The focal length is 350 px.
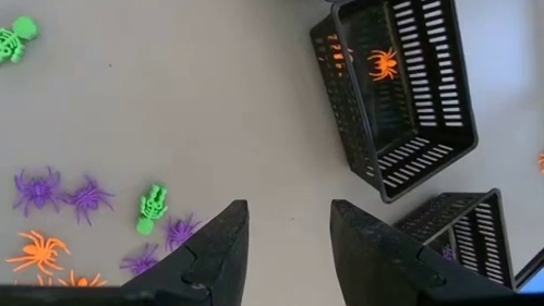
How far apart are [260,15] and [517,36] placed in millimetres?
314

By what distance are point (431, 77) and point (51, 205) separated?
0.320m

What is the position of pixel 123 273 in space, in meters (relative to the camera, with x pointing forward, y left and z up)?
(0.246, 0.107, -0.087)

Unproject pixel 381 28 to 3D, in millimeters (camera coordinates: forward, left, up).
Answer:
(320, -95, 110)

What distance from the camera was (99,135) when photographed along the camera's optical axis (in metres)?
0.225

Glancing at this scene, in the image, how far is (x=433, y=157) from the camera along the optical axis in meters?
0.318

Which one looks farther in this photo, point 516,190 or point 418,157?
point 516,190

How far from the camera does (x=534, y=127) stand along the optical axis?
45.1 cm

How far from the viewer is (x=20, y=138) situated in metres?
0.204

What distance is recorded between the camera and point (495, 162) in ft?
1.397

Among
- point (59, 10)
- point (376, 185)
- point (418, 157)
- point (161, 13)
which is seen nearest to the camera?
point (59, 10)

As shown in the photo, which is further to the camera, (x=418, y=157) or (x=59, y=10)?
(x=418, y=157)

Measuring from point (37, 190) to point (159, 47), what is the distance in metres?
0.122

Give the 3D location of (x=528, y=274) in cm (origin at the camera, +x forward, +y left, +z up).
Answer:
(49.9, -34.4, -16.5)

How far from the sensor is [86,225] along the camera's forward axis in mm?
229

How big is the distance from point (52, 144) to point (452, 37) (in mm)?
312

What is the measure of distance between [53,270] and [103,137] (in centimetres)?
9.5

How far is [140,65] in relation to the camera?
23.1 cm

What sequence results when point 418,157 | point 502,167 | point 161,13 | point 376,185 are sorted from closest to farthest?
1. point 161,13
2. point 376,185
3. point 418,157
4. point 502,167

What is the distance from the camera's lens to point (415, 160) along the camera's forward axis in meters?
0.317

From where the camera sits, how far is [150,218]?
0.805 ft

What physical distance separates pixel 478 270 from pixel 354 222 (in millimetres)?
380

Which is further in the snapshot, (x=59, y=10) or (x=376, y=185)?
(x=376, y=185)
